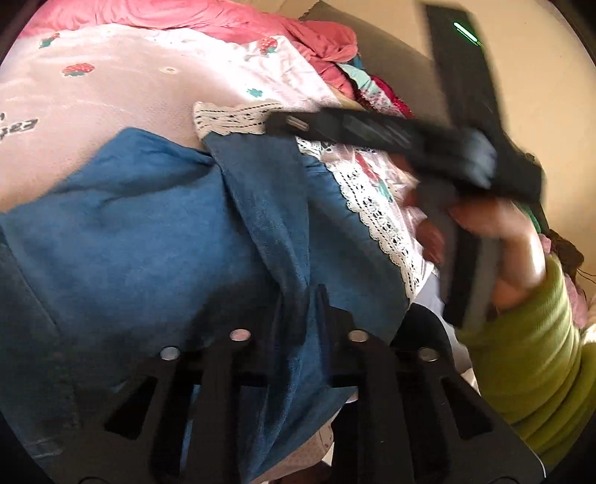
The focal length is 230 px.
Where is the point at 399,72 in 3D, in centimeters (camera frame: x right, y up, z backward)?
(67.4, 109.3, -111.7)

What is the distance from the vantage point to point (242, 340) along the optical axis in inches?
2.96

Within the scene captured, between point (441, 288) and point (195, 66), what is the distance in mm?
448

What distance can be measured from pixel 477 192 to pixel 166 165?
183 millimetres

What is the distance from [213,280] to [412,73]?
65.37 inches

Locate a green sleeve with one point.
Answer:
(528, 343)

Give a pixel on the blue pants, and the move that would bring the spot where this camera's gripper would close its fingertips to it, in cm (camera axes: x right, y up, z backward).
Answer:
(156, 238), offset (-7.2, 3.4, 3.0)

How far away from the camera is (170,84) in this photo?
21.5 centimetres

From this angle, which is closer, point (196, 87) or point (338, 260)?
point (338, 260)

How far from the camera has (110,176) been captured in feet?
0.331

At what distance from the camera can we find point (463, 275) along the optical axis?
0.399 ft

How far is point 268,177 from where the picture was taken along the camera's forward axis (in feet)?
0.542

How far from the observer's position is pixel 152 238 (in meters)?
0.099

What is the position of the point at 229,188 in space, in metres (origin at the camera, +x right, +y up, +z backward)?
(-0.043, 0.031, -0.139)

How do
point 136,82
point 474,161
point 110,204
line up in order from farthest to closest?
point 136,82
point 110,204
point 474,161

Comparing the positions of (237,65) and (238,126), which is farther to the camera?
(237,65)

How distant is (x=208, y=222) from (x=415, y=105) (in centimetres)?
149.7

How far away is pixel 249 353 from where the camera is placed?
0.072m

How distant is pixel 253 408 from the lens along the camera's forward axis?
8.7cm
